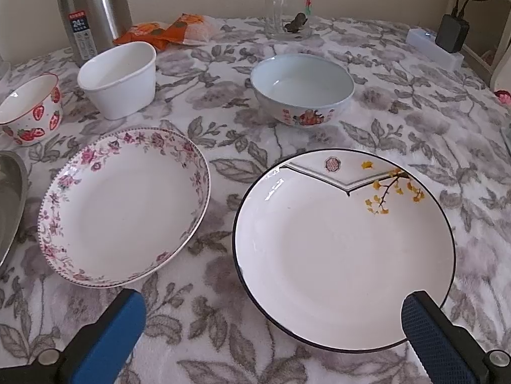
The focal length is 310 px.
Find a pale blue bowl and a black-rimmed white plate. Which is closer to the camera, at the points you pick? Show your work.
Pale blue bowl: at (301, 88), depth ≈ 35.4 cm
Black-rimmed white plate: at (344, 249), depth ≈ 25.3 cm
Comparison: 25.3 < 35.4
Closer to the camera: black-rimmed white plate
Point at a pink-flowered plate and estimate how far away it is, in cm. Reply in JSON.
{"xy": [125, 206], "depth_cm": 27.8}
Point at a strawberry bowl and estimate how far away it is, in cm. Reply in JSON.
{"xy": [30, 113], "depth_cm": 29.6}
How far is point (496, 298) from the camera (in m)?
0.221
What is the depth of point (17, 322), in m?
0.201
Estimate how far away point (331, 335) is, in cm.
19.8
